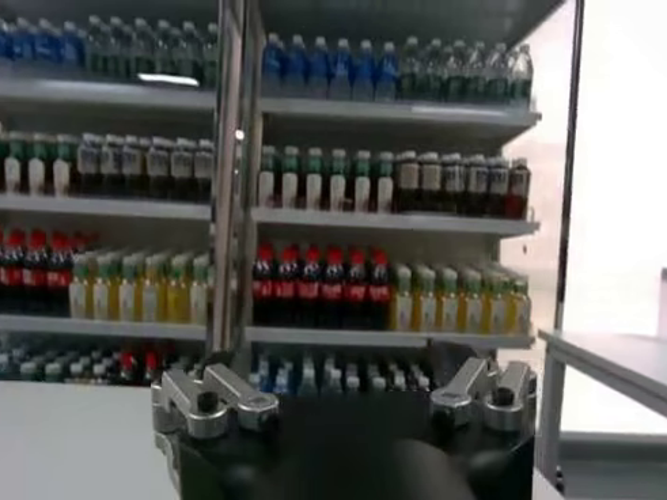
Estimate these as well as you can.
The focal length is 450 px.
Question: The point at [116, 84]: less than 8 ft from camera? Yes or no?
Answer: yes

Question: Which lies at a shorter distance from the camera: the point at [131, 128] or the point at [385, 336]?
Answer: the point at [385, 336]

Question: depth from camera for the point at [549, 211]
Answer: approx. 6.0 ft

